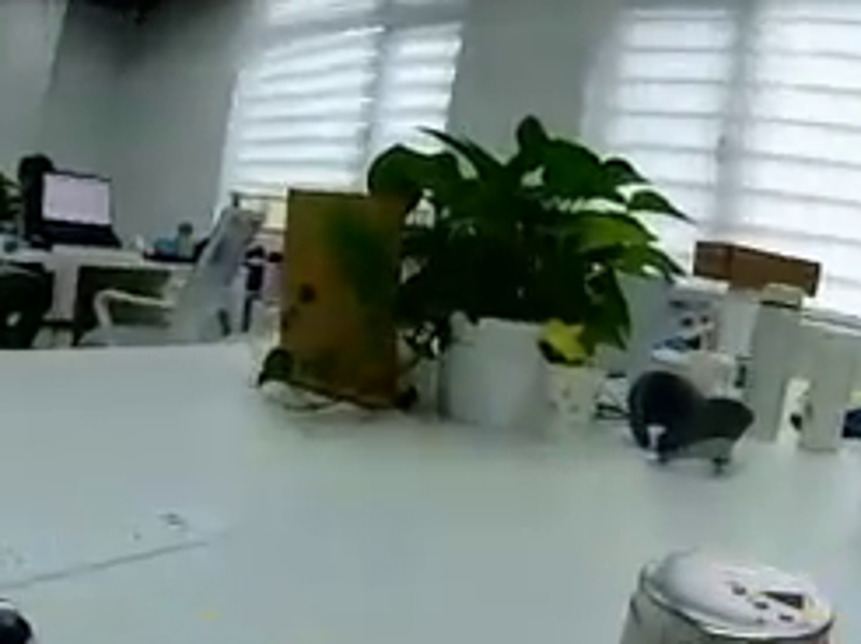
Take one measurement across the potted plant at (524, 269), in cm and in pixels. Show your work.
Actual size ~ 30.4 cm
Opposite edges: (395, 297), (656, 242)
Size in pixels = sqrt((656 - 395)**2 + (297 - 242)**2) = 267 px
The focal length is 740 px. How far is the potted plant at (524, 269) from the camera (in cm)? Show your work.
Depth = focal length * actual size / size in pixels = 740 * 30.4 / 267 = 84.3 cm
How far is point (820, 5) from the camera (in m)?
2.168
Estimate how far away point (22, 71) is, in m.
3.708
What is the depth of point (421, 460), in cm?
67.9
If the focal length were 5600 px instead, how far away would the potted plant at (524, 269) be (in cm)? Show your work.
Depth = focal length * actual size / size in pixels = 5600 * 30.4 / 267 = 637.6 cm
